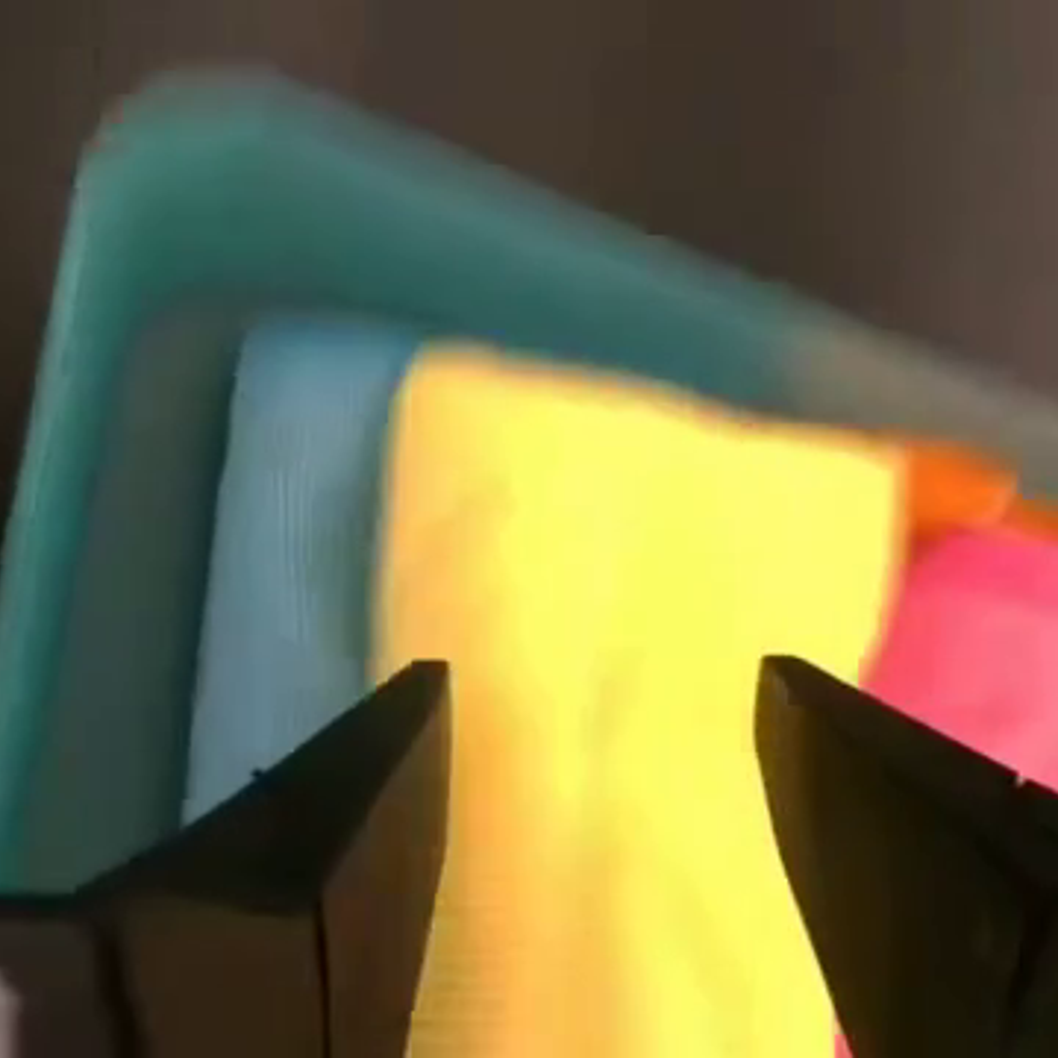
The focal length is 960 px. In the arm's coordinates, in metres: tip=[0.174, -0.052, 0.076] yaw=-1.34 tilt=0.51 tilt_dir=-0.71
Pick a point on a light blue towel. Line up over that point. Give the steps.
Light blue towel: pixel (286, 559)
Where the gripper would land: (515, 658)
Offset right in the image: about -0.026 m
Offset up in the image: about 0.012 m
Image right, in the arm's axes = (cos(yaw), sin(yaw)) = (cos(-1.34), sin(-1.34)) = (0.229, -0.973)
Image up, in the arm's axes = (-sin(yaw), cos(yaw)) = (0.973, 0.229)
Move = offset right * image right + offset up * image up = -0.026 * (0.229, -0.973) + 0.012 * (0.973, 0.229) = (0.006, 0.028) m
Goal = tip + move = (0.174, -0.052) + (0.006, 0.028) = (0.180, -0.024) m
Distance to move = sqrt(0.006^2 + 0.028^2) = 0.029 m
Lined up already (within 0.02 m)? 0.029 >= 0.02, so no
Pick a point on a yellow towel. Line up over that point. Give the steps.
Yellow towel: pixel (592, 559)
Where the gripper would land: (515, 658)
Offset right in the image: about 0.012 m
Offset up in the image: about 0.014 m
Image right, in the arm's axes = (cos(yaw), sin(yaw)) = (cos(-1.34), sin(-1.34)) = (0.229, -0.973)
Image up, in the arm's axes = (-sin(yaw), cos(yaw)) = (0.973, 0.229)
Move = offset right * image right + offset up * image up = 0.012 * (0.229, -0.973) + 0.014 * (0.973, 0.229) = (0.016, -0.008) m
Goal = tip + move = (0.174, -0.052) + (0.016, -0.008) = (0.190, -0.060) m
Distance to move = sqrt(0.016^2 + (-0.008)^2) = 0.018 m
Lined up already (within 0.02 m)? 0.018 < 0.02, so yes
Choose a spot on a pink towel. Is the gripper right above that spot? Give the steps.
Pink towel: pixel (1035, 648)
Where the gripper would land: (515, 658)
Offset right in the image: about 0.106 m
Offset up in the image: about -0.006 m
Image right, in the arm's axes = (cos(yaw), sin(yaw)) = (cos(-1.34), sin(-1.34)) = (0.229, -0.973)
Image up, in the arm's axes = (-sin(yaw), cos(yaw)) = (0.973, 0.229)
Move = offset right * image right + offset up * image up = 0.106 * (0.229, -0.973) + (-0.006) * (0.973, 0.229) = (0.018, -0.105) m
Goal = tip + move = (0.174, -0.052) + (0.018, -0.105) = (0.192, -0.157) m
Distance to move = sqrt(0.018^2 + (-0.105)^2) = 0.107 m
Lined up (within 0.02 m)? 0.107 >= 0.02, so no
